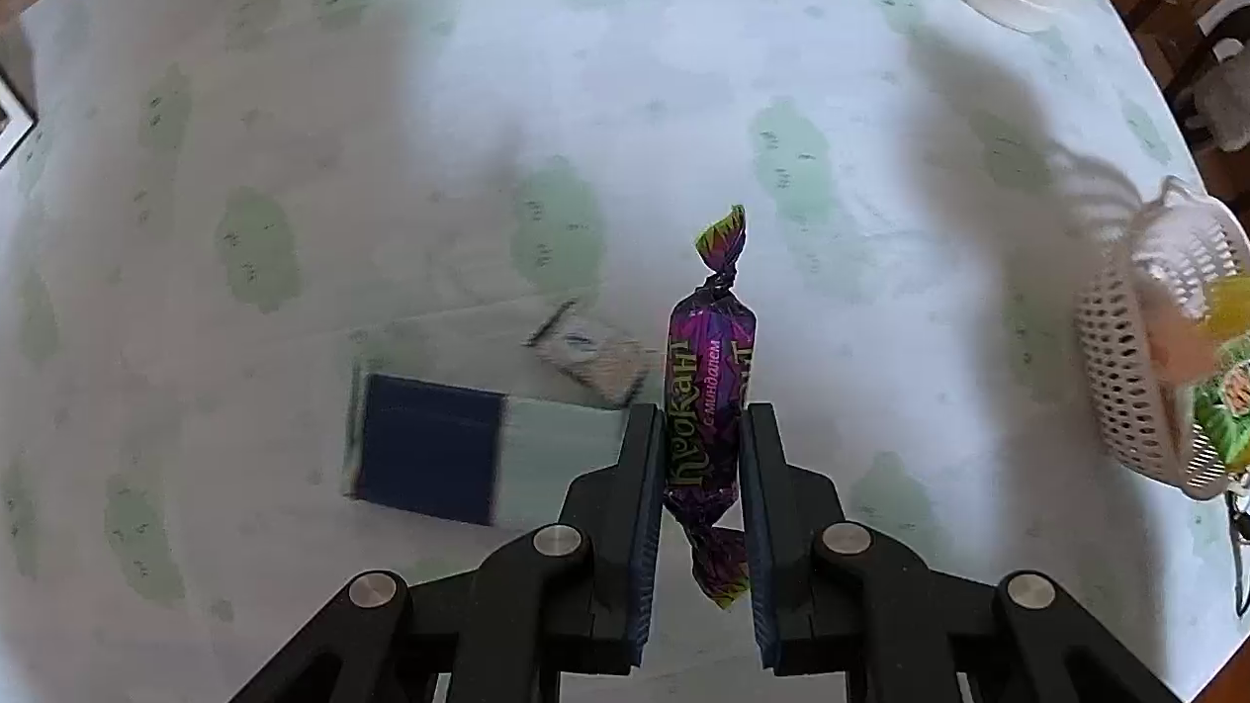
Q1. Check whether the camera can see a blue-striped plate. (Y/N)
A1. N

Q2. Where in the image do you see the purple wrapped candy, and how far from the camera (in millimetres)?
A2. (710, 388), 117 millimetres

Q3. Where in the image do you see the basket, and how far from the camera (in millimetres)?
A3. (1143, 388), 237 millimetres

